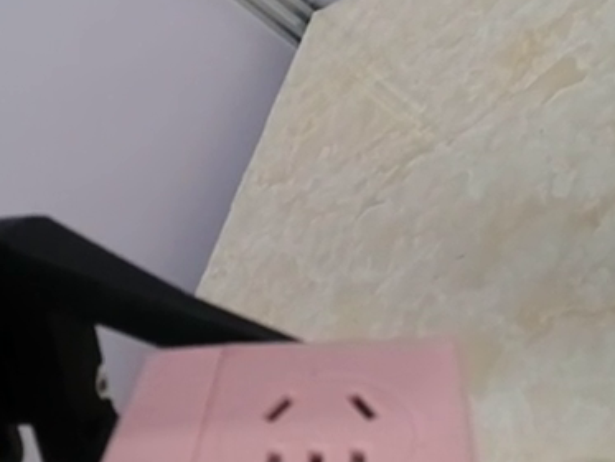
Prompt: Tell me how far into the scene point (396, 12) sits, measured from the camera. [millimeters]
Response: The camera is 666 millimetres from point (396, 12).

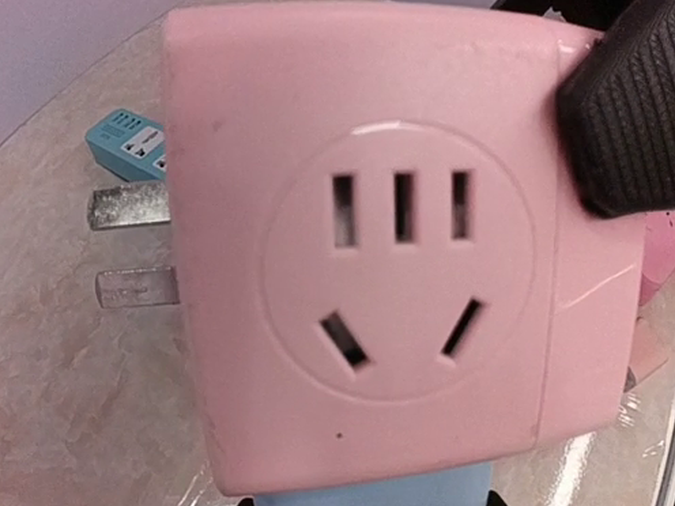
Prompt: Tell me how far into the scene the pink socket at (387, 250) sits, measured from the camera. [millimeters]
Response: The camera is 50 millimetres from the pink socket at (387, 250).

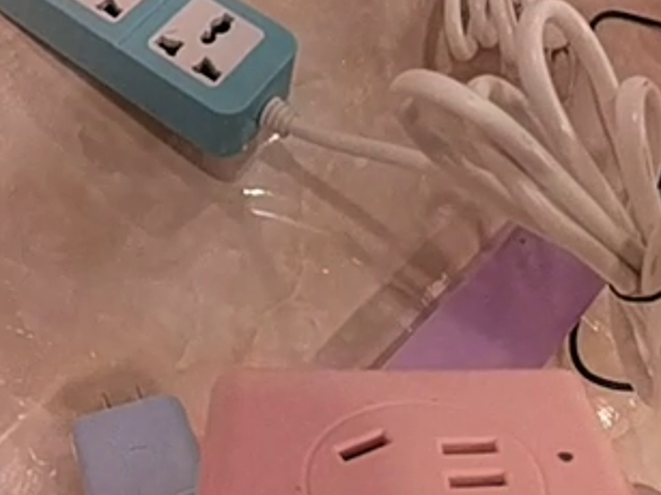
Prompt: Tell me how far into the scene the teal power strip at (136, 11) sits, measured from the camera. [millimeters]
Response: The camera is 289 millimetres from the teal power strip at (136, 11).

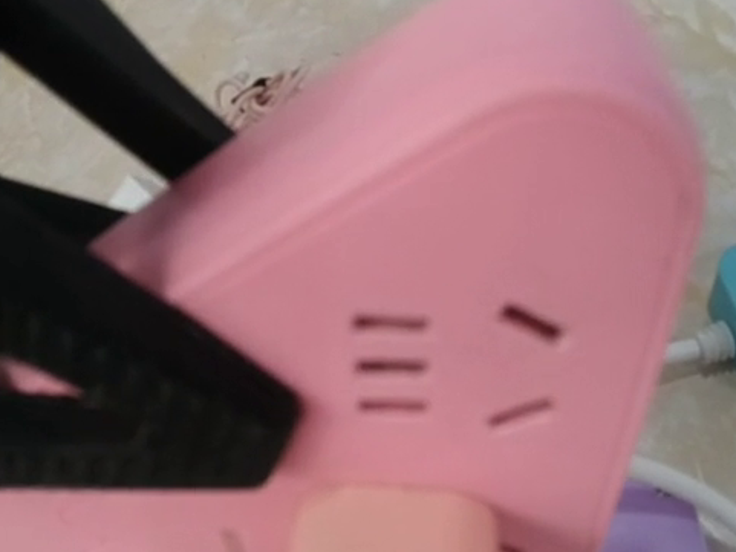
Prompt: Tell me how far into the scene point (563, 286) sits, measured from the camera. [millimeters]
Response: The camera is 73 millimetres from point (563, 286).

